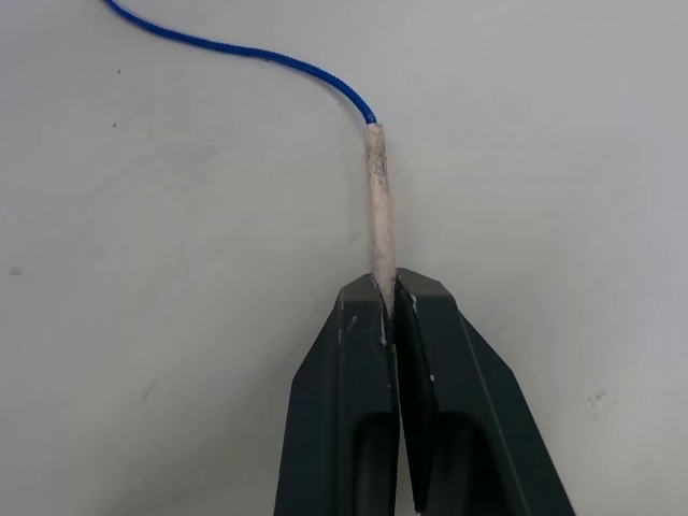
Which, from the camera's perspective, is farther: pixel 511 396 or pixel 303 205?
pixel 303 205

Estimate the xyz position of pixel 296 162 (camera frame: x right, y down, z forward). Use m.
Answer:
(-0.012, -0.024, 0.111)

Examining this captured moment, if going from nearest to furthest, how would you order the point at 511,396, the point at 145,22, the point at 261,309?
1. the point at 511,396
2. the point at 261,309
3. the point at 145,22

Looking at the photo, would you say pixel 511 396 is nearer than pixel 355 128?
Yes

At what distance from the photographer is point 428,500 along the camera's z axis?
6.8cm

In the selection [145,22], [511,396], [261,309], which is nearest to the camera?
[511,396]

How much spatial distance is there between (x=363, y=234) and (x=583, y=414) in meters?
0.064

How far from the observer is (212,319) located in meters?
0.099

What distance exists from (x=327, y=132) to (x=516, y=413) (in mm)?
82

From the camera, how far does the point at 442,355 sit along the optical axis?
65 mm

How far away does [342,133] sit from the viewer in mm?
113

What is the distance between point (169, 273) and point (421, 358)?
6.7 centimetres

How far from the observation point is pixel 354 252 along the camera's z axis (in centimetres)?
10.4

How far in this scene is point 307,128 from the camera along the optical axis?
11.4cm

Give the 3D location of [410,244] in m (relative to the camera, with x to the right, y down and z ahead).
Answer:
(0.016, -0.002, 0.103)

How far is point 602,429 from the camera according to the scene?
92 millimetres

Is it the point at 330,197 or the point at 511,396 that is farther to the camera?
the point at 330,197

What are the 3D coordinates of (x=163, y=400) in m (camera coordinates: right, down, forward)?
(-0.040, 0.032, 0.093)

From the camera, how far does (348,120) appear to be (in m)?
0.114

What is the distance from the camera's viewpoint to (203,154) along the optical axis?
0.371 ft

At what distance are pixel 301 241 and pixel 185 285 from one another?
0.098 ft
